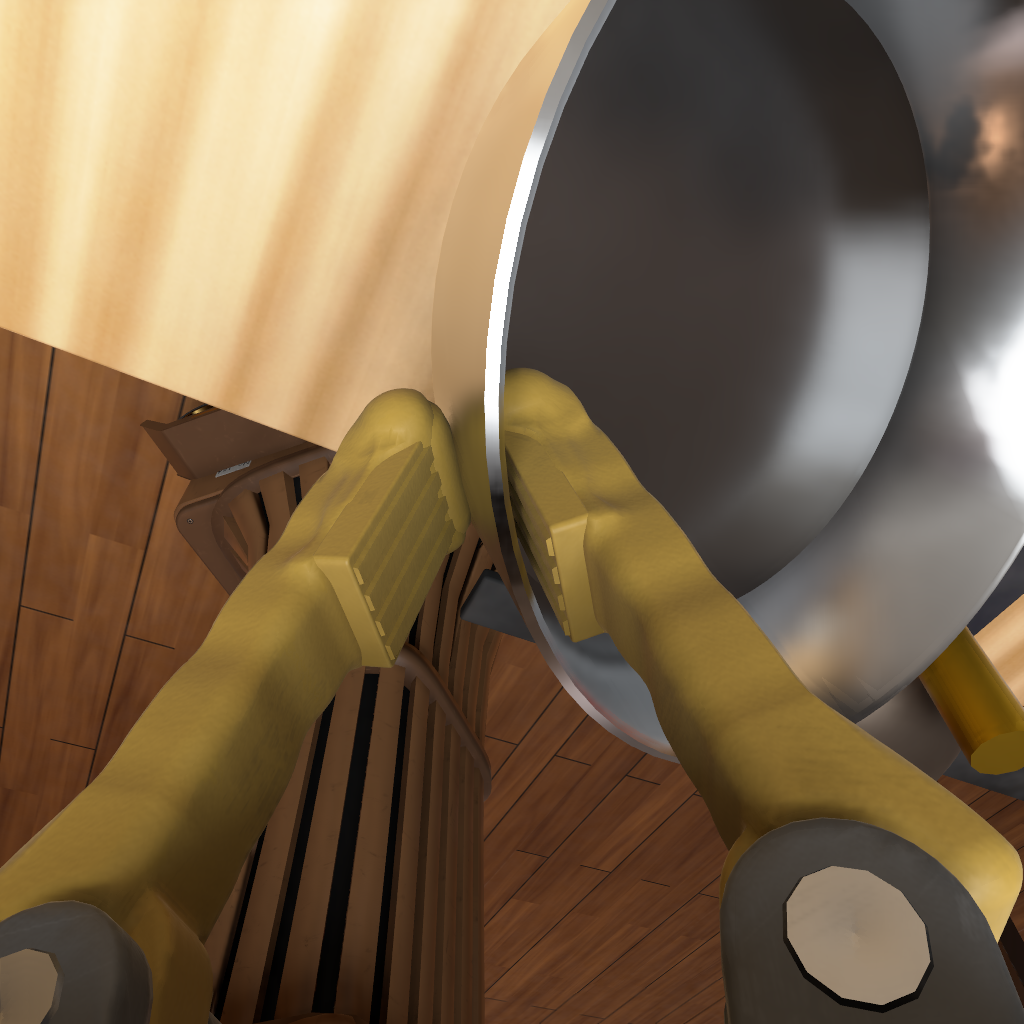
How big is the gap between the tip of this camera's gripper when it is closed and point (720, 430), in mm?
73

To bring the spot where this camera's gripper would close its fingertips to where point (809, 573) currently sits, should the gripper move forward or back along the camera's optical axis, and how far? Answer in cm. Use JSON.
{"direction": "forward", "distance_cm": 7.2}

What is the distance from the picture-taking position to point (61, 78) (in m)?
0.232

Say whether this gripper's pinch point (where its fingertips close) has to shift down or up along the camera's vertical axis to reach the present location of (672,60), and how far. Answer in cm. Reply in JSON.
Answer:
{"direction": "up", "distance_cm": 7.4}

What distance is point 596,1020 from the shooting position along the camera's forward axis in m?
2.515

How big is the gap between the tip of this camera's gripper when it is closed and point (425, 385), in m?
0.168

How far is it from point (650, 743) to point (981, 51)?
16.2 centimetres

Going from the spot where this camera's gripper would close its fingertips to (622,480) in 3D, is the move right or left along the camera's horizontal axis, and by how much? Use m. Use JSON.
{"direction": "right", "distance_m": 0.022}

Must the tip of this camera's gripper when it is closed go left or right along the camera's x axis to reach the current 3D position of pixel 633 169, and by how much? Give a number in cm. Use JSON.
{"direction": "right", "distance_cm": 3.0}

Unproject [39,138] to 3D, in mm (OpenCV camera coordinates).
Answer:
(-150, -119, 242)

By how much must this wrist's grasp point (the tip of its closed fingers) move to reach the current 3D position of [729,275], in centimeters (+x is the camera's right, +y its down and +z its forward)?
(5.5, -4.1, 3.2)

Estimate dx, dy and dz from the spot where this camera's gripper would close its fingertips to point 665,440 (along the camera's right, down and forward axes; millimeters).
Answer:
(42, -5, 38)

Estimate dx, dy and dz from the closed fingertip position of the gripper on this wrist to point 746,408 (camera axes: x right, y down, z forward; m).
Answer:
(0.063, -0.014, 0.048)

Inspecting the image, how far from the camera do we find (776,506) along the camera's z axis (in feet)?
0.659

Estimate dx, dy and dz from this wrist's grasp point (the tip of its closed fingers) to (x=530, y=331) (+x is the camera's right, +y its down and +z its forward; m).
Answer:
(0.010, -0.023, 0.011)

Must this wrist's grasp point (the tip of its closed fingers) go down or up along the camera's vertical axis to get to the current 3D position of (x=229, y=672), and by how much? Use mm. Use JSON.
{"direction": "down", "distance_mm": 30}

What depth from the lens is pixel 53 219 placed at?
0.256m

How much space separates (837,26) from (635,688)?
0.147 metres

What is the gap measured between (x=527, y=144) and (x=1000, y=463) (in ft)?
0.545

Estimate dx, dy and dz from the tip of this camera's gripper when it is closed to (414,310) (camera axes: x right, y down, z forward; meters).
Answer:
(-0.029, -0.063, 0.143)
